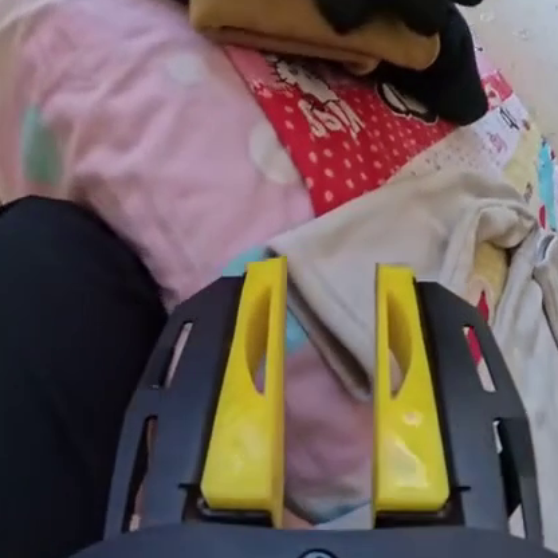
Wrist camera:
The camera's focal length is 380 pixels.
Give me the difference in range between the spot at pixel (321, 303) and the spot at pixel (435, 459), the first being farther. Use meters. Format: JSON
Answer: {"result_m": 0.158}
Find the depth of the spot at pixel (403, 152). Use meters. Format: JSON
Answer: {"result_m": 0.385}
For this image, determine the depth of the spot at pixel (38, 254). Use meters. Format: JSON
Answer: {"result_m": 0.192}
